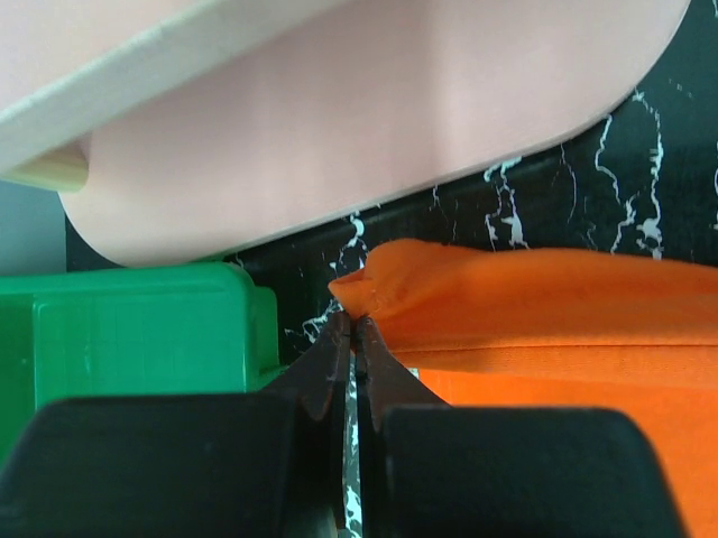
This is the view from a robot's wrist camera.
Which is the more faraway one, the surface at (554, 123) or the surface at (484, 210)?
The surface at (484, 210).

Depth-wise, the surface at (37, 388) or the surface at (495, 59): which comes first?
The surface at (495, 59).

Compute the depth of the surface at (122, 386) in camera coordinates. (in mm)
~320 millimeters.

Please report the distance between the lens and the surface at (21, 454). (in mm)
~32 millimeters.

